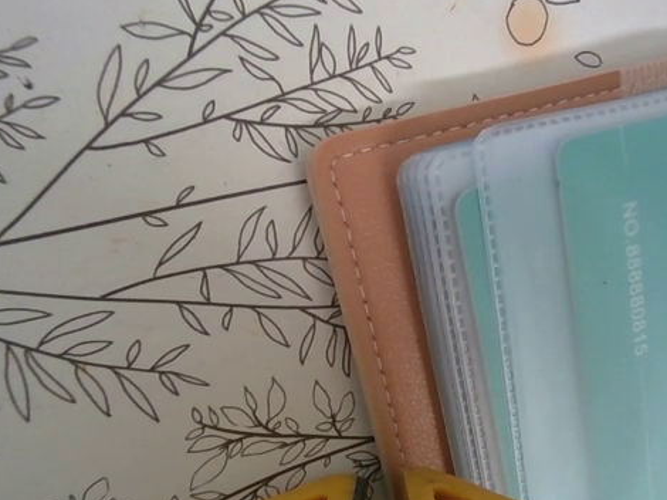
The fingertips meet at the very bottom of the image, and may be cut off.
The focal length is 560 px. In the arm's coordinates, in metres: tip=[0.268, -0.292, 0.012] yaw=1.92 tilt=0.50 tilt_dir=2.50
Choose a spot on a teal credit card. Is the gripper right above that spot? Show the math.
Teal credit card: at (660, 318)
Going straight down, the gripper lands at: (375, 491)
Error right in the picture ≈ 0.049 m
Error up in the picture ≈ 0.028 m
Picture right, in the arm's axes = (cos(yaw), sin(yaw)) = (cos(1.92), sin(1.92)) = (-0.342, 0.940)
Picture up, in the arm's axes = (-sin(yaw), cos(yaw)) = (-0.940, -0.342)
Move = error right × picture right + error up × picture up = 0.049 × (-0.342, 0.940) + 0.028 × (-0.940, -0.342) = (-0.043, 0.036) m
Target = tip + move = (0.268, -0.292) + (-0.043, 0.036) = (0.225, -0.256) m
Distance to move = √((-0.043)² + 0.036²) = 0.056 m
Lined up (within 0.02 m)? 0.056 ≥ 0.02, so no
